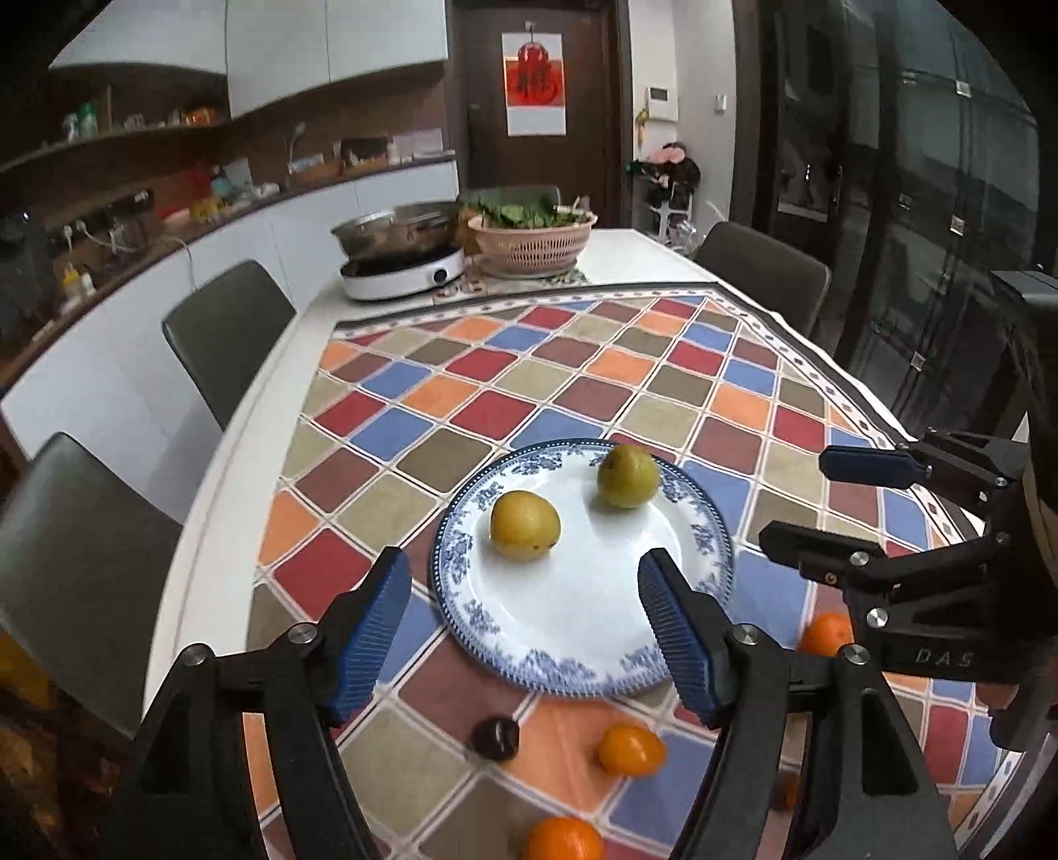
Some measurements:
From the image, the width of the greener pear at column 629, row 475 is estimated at 4.8 centimetres.
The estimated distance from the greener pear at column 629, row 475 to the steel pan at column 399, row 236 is 57.5 centimetres.
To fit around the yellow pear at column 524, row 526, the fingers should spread 4.7 centimetres.
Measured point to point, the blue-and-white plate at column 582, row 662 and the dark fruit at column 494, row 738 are 7.2 centimetres apart.
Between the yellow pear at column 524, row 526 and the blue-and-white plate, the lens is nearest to the blue-and-white plate.
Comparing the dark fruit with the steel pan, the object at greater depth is the steel pan.
